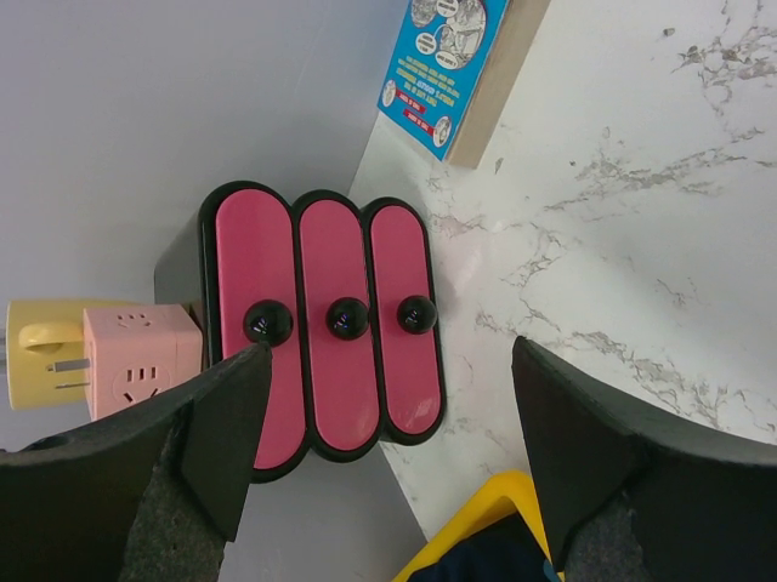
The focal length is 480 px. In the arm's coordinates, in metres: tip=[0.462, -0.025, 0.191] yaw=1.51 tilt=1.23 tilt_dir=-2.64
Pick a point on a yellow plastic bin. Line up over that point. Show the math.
Yellow plastic bin: pixel (508, 494)
Spot straight below the gripper: (674, 334)
Error right in the image ≈ -0.058 m
Error up in the image ≈ -0.086 m
Image right, in the arm's axes = (cos(yaw), sin(yaw)) = (cos(1.51), sin(1.51)) = (0.061, 0.998)
Image up, in the arm's axes = (-sin(yaw), cos(yaw)) = (-0.998, 0.061)
Move = error right · image right + error up · image up = -0.058 · (0.061, 0.998) + (-0.086) · (-0.998, 0.061) = (0.082, -0.063) m
New position = tip + move = (0.462, -0.025) + (0.082, -0.063) = (0.544, -0.088) m
Length of the move = √(0.082² + (-0.063)²) = 0.103 m
Lined up before moving (within 0.02 m)? 0.103 ≥ 0.02, so no
